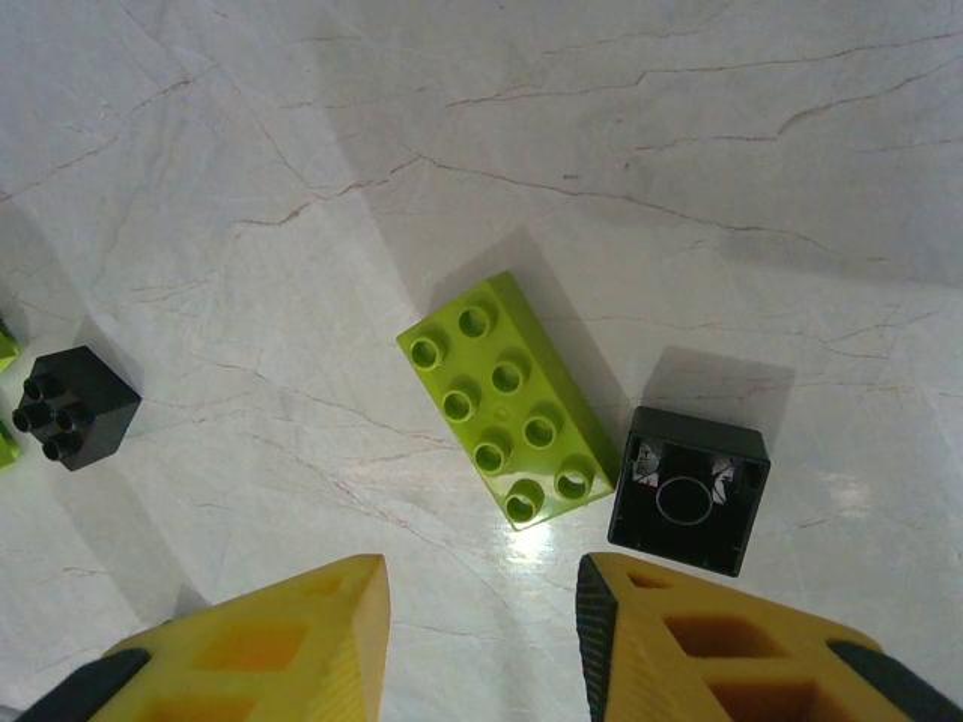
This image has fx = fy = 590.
In the camera's image, would moving the black square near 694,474 straight to the right head it toward the green lego near 489,367?
Answer:
No.
If I rotate the picture 270 degrees clockwise, is the gripper above or below the black square?
Answer:
Below.
